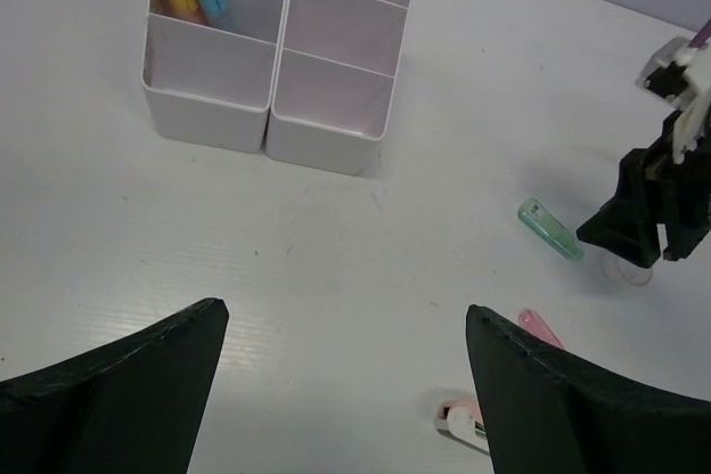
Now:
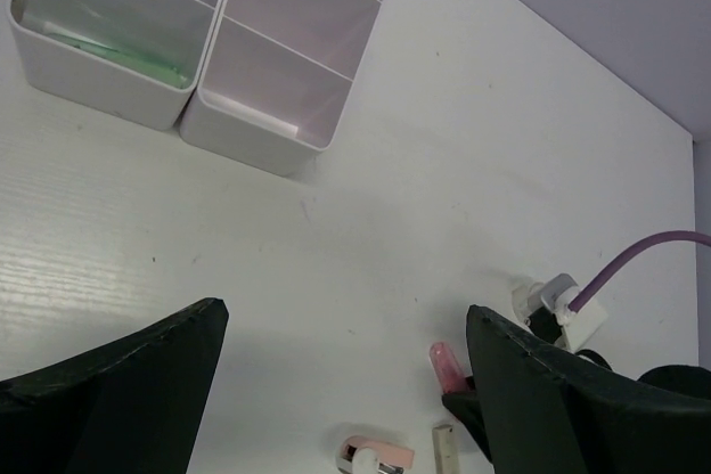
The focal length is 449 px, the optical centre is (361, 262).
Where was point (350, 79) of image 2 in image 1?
[391, 76]
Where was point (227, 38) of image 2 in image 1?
[288, 65]
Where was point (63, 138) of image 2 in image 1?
[183, 169]
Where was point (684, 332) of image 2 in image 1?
out of view
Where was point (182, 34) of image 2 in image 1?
[257, 71]
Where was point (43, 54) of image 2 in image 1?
[165, 105]
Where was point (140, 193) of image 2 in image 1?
[241, 202]
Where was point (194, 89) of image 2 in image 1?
[268, 109]
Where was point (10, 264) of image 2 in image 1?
[156, 265]
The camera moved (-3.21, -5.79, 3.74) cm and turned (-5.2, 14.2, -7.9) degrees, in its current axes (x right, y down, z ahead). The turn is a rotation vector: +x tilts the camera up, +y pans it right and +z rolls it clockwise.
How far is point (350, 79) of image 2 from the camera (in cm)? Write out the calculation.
Match in image 1: (391, 76)
Lens distortion: small
Corrected for the turn = (391, 76) rotated by (5.2, -14.2, 7.9) degrees = (308, 23)
Shift in y = 23 - 79 = -56 px
Pixels from centre = 23 - 262 = -239 px
Depth = (focal length * move down - pixels from centre * move ahead) / shift = (449 * (-5.79) - (-239) * 3.74) / (-56) = (-2599.71 - (-893.86)) / (-56) = -1705.85 / (-56) = 30.5 cm
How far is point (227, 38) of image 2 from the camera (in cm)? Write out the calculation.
Match in image 1: (288, 65)
Lens distortion: small
Corrected for the turn = (288, 65) rotated by (5.2, -14.2, 7.9) degrees = (195, -19)
Shift in y = -19 - 38 = -57 px
Pixels from centre = -19 - 262 = -281 px
Depth = (focal length * move down - pixels from centre * move ahead) / shift = (449 * (-5.79) - (-281) * 3.74) / (-57) = (-2599.71 - (-1050.94)) / (-57) = -1548.77 / (-57) = 27.2 cm
